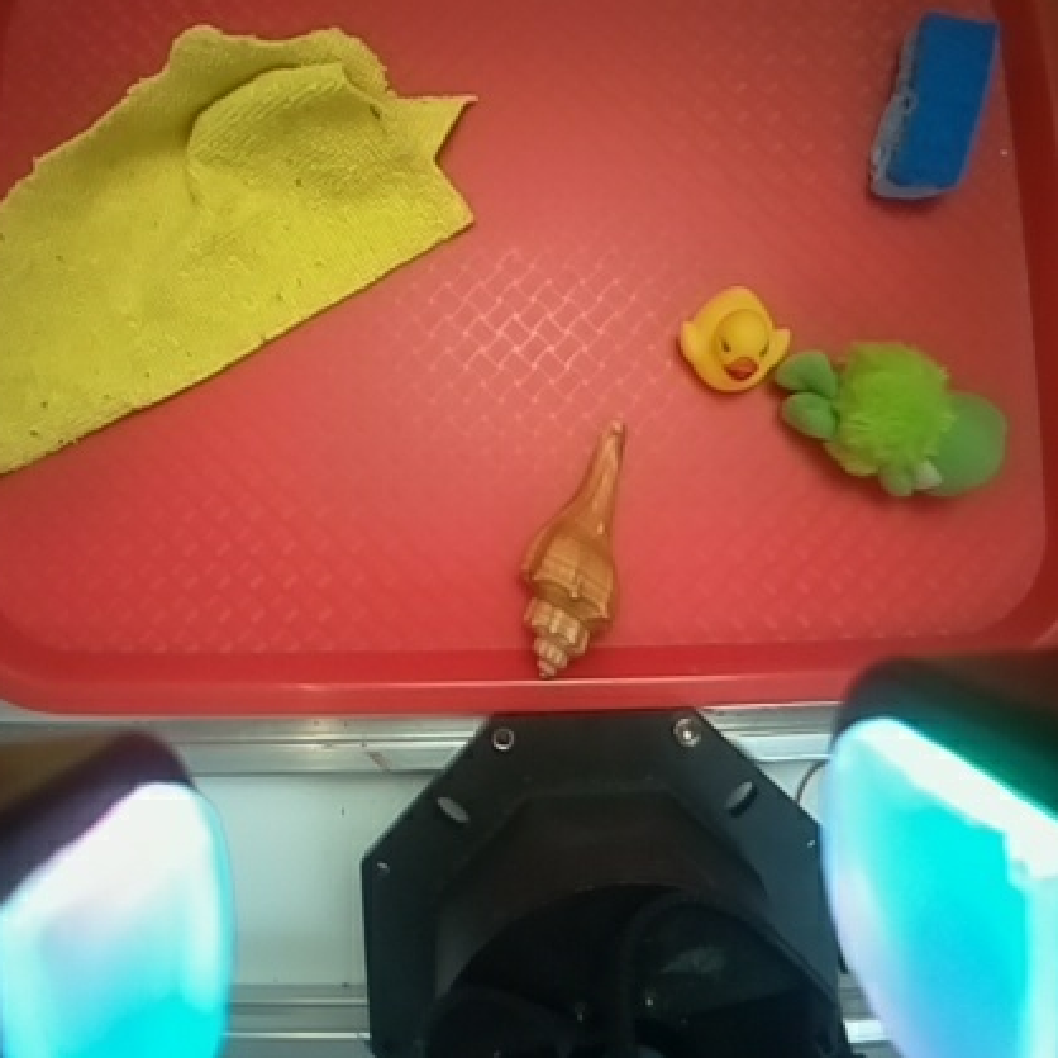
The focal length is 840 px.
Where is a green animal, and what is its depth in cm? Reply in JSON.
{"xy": [882, 411], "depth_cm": 25.7}
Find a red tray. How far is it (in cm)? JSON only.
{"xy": [297, 537], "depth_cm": 28.0}
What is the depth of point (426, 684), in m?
0.262
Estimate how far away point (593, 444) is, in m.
0.283
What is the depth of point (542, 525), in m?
0.280
